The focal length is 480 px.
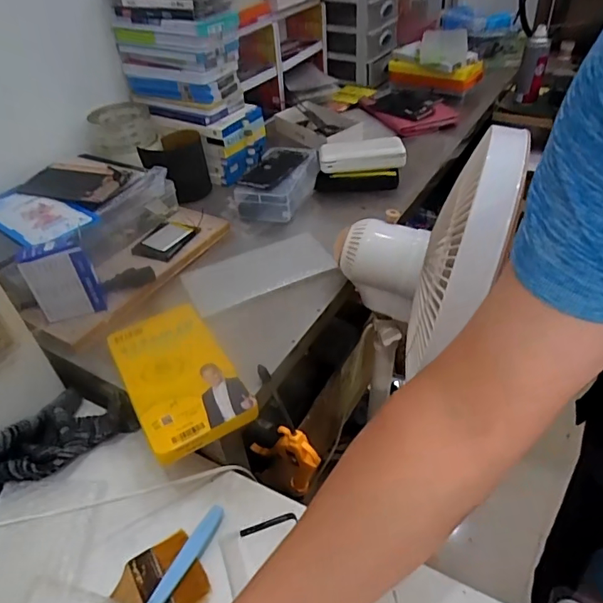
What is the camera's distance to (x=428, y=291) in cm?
49.0

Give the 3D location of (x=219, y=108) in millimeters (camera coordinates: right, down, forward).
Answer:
(-138, -324, 816)

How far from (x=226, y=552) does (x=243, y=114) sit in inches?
27.63

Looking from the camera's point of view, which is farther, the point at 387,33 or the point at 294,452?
the point at 387,33

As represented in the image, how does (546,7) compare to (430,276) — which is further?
(546,7)

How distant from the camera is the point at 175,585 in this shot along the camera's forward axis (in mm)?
402

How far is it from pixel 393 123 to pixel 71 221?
648mm

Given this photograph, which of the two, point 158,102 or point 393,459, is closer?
point 393,459

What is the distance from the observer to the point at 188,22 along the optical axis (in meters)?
0.743

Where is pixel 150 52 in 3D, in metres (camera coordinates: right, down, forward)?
(-0.250, -0.409, 0.803)

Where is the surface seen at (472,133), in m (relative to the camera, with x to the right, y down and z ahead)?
(0.339, -0.332, 0.961)

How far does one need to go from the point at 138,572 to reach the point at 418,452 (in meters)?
0.284

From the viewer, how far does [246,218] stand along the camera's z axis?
0.769 metres

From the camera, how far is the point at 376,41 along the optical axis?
111.2cm

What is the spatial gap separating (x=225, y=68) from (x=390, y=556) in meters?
0.771

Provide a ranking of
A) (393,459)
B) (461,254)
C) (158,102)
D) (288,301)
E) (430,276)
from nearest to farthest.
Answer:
1. (393,459)
2. (461,254)
3. (430,276)
4. (288,301)
5. (158,102)

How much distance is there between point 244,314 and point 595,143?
43.6 centimetres

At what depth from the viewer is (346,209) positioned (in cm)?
77.7

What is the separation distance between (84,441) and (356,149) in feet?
1.919

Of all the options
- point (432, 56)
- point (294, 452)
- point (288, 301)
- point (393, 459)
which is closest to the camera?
point (393, 459)

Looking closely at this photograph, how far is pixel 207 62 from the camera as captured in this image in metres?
0.788

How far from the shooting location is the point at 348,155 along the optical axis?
2.584 ft

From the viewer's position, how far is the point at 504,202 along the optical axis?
43.6 cm
